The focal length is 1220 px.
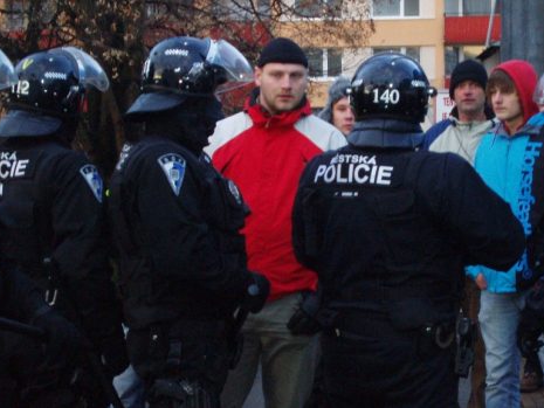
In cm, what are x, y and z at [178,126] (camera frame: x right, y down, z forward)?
(-40, -33, 520)

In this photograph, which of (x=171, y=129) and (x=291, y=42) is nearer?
(x=171, y=129)

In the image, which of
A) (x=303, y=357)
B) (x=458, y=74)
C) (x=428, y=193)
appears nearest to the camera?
(x=428, y=193)

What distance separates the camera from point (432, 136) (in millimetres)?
7570

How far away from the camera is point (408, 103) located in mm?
4966

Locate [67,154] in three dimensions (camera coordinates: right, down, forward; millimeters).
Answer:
(-918, -220, 5473)

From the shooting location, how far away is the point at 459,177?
470 cm

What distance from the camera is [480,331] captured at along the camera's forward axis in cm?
726

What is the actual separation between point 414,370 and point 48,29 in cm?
1732

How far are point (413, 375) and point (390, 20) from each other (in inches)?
1857

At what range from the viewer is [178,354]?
16.3 feet

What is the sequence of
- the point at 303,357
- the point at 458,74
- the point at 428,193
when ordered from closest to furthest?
the point at 428,193
the point at 303,357
the point at 458,74

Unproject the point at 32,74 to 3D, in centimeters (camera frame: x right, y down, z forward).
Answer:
(-112, -60, 568)

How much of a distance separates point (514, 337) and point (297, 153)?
5.36 feet

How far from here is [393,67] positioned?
197 inches

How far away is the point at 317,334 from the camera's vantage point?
19.8 feet

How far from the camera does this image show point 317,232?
503 centimetres

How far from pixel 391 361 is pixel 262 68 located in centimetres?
206

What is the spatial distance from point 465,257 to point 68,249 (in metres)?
1.72

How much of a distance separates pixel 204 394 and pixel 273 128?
1.63 meters

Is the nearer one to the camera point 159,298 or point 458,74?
point 159,298

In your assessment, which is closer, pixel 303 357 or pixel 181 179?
pixel 181 179

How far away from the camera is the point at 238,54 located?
18.7 ft
